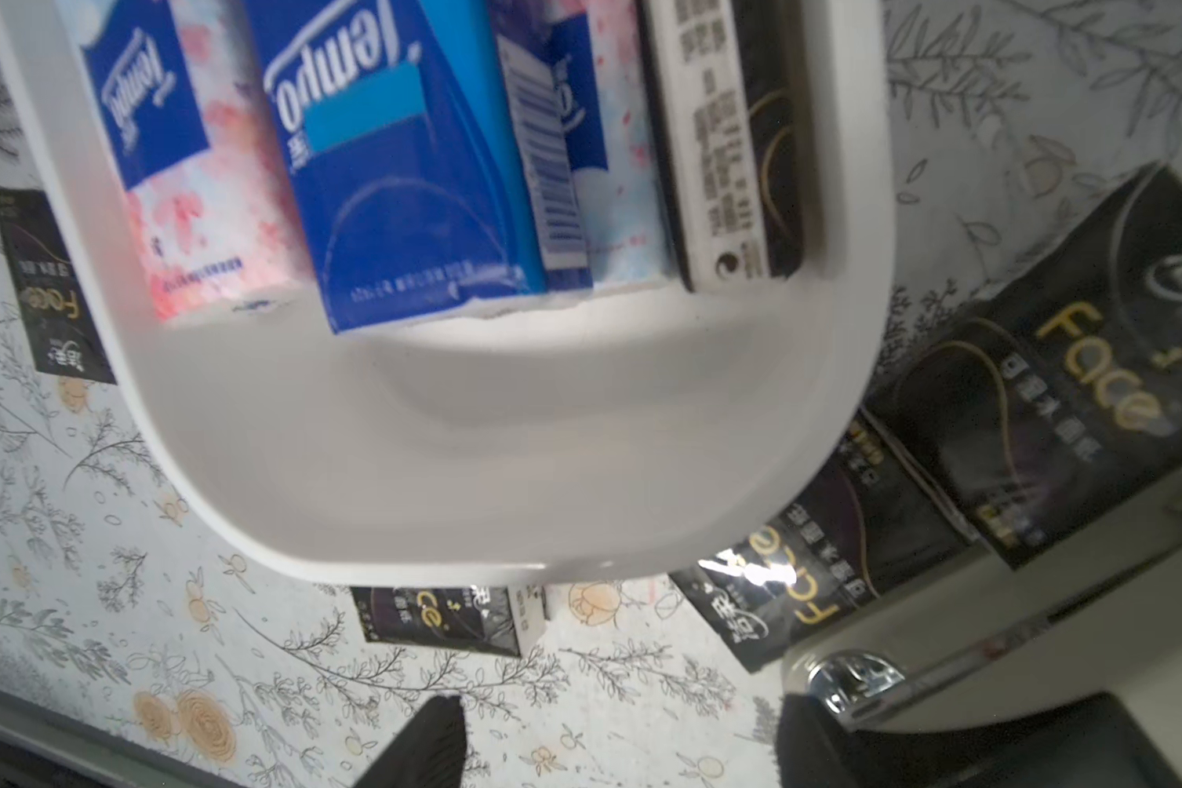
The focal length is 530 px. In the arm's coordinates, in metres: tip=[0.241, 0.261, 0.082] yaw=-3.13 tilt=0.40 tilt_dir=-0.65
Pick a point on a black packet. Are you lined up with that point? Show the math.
Black packet: pixel (1143, 343)
Where the gripper would land: (680, 591)
Error right in the image ≈ 0.085 m
Error up in the image ≈ 0.063 m
Image right, in the arm's axes = (cos(yaw), sin(yaw)) = (cos(-3.13), sin(-3.13)) = (-1.000, -0.012)
Image up, in the arm's axes = (-sin(yaw), cos(yaw)) = (0.012, -1.000)
Move = error right × image right + error up × image up = 0.085 × (-1.000, -0.012) + 0.063 × (0.012, -1.000) = (-0.084, -0.064) m
New position = tip + move = (0.241, 0.261) + (-0.084, -0.064) = (0.157, 0.197) m
Distance to move = √((-0.084)² + (-0.064)²) = 0.106 m
Lined up (within 0.02 m)? 0.106 ≥ 0.02, so no
